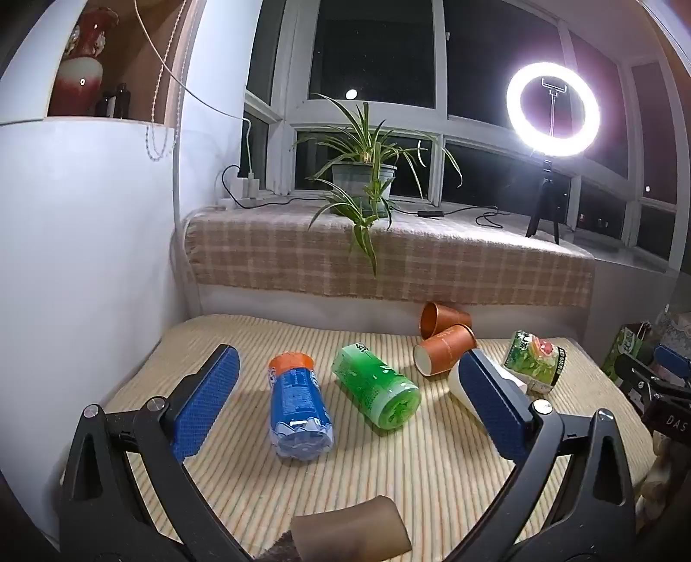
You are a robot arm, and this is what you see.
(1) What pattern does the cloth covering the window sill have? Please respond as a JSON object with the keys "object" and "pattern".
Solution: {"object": "window sill cloth", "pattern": "checked"}
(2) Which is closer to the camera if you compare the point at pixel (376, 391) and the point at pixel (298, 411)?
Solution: That's the point at pixel (298, 411).
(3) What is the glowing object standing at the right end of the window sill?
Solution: A ring light on a tripod
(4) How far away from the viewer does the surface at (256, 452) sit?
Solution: 0.23 m.
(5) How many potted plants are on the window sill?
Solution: One
